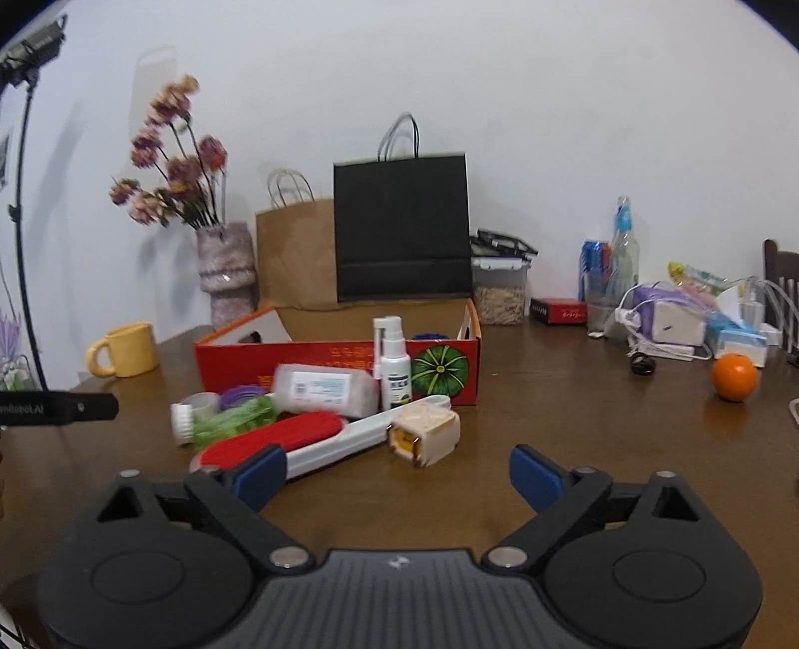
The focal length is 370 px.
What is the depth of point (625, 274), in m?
0.65
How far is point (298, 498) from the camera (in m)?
0.25
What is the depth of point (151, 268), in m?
0.88
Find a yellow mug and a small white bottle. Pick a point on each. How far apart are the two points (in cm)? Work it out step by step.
Yellow mug: at (131, 343), depth ≈ 50.3 cm
Small white bottle: at (392, 361), depth ≈ 33.9 cm
Gap in the image plane ≈ 44.3 cm
Depth gap = 50.3 − 33.9 = 16.4 cm
Distance = √(gap in the image plane² + depth gap²) = √(44.3² + 16.4²) = 47.2 cm
